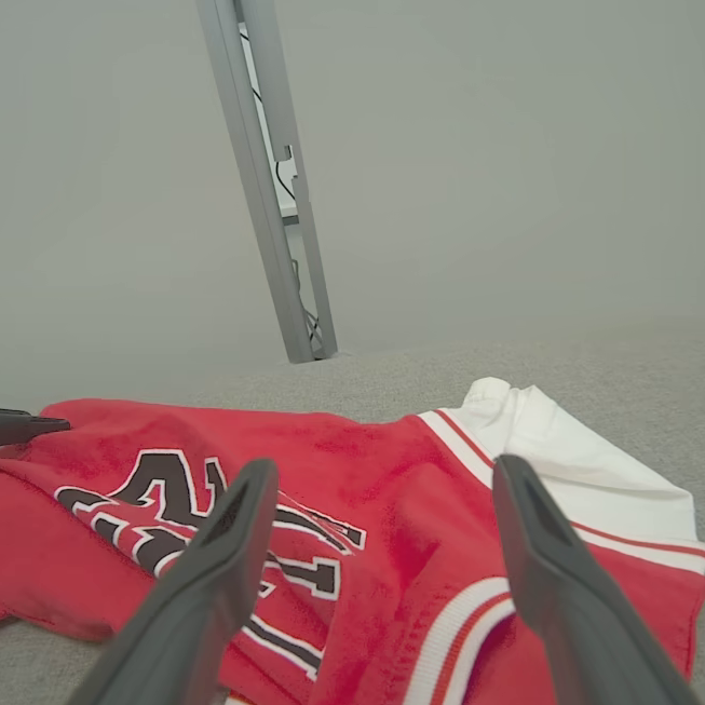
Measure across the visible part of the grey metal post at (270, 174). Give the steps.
Real size ≈ 7.4 cm
Edge pixels: (241, 180), (305, 168)
Size in pixels = √((305 − 241)² + (180 − 168)²) = 65 px
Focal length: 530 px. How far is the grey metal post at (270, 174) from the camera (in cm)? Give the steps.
Depth = focal length × real size / size in pixels = 530 × 7.4 / 65 = 60.3 cm
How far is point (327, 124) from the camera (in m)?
0.587
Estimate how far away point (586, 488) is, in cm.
23.9
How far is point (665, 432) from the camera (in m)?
0.282
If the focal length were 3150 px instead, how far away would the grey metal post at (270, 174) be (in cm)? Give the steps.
Depth = focal length × real size / size in pixels = 3150 × 7.4 / 65 = 358.6 cm
